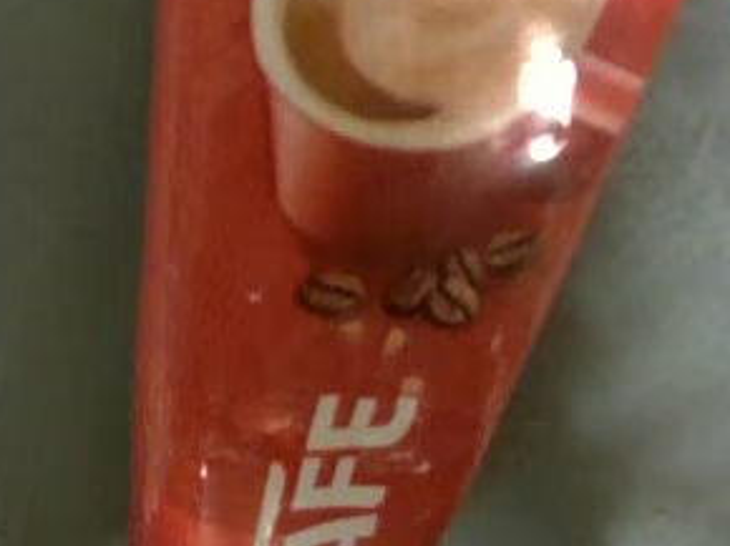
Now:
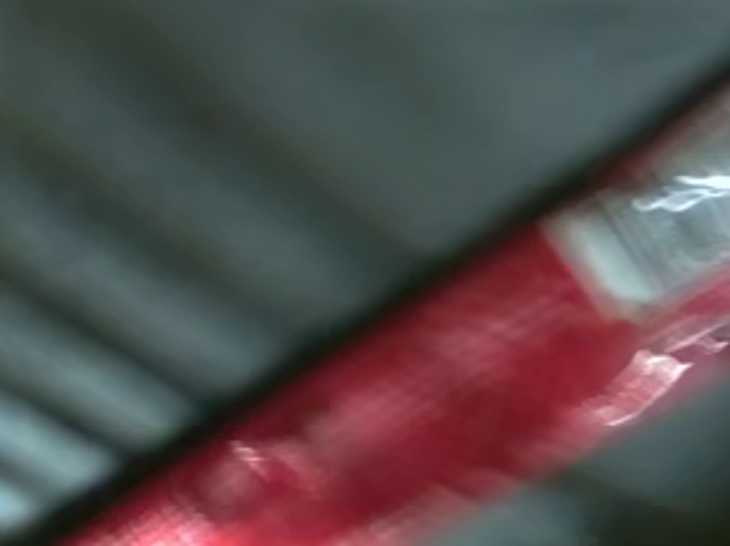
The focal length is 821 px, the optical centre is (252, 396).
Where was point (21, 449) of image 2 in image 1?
out of view
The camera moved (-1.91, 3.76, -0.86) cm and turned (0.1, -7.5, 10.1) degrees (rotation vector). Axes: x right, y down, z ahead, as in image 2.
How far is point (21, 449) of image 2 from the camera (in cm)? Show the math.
Same point in image 1: out of view, so can't triangulate
Estimated depth ≈ 11.7 cm
